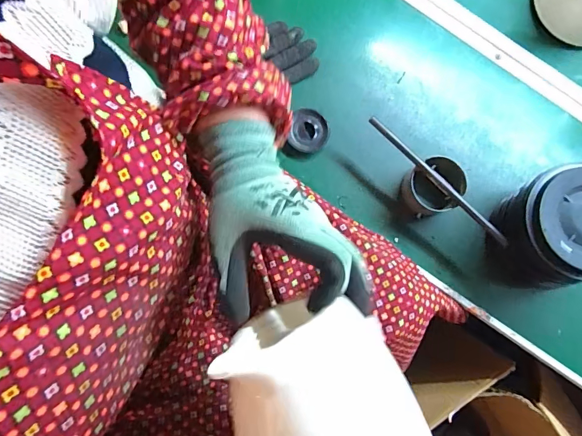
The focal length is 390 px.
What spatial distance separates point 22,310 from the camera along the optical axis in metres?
0.214

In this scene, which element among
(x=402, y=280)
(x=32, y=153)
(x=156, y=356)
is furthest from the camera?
(x=402, y=280)

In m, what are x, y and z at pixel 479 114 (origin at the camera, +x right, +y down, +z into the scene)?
(0.283, -0.156, 0.572)

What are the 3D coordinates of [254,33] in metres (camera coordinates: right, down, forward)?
(-0.031, -0.161, 0.343)

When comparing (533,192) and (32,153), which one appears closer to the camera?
(32,153)

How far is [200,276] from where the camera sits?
1.353 feet

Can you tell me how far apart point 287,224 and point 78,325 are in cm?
14.5

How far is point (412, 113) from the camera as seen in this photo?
57.3cm

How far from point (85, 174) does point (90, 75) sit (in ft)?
0.199

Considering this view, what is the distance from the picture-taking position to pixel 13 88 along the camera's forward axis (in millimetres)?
198

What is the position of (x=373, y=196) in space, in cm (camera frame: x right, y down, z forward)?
(12.1, -3.1, 56.7)

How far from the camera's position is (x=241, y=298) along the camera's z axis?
0.296m

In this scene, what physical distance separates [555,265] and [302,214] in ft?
1.136

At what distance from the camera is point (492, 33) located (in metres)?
0.586

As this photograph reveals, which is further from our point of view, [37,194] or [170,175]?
[170,175]

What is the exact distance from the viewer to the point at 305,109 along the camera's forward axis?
0.556 meters

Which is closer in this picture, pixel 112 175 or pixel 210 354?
pixel 112 175

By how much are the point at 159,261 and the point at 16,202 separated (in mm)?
101

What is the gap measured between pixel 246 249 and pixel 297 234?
4.2 cm

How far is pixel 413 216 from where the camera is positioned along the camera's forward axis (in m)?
0.556

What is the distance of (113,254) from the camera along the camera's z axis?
24.5cm

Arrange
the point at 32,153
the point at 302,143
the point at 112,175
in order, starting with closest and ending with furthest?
the point at 32,153, the point at 112,175, the point at 302,143

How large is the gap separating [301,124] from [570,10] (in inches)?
16.04
